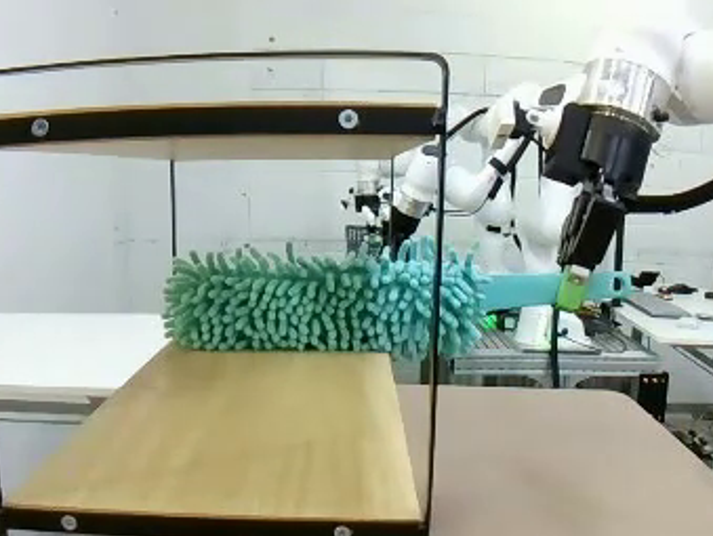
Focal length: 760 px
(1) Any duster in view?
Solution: Yes
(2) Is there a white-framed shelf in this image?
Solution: No
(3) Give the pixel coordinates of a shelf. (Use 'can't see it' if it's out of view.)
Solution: column 240, row 438
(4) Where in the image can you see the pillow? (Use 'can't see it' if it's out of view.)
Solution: can't see it
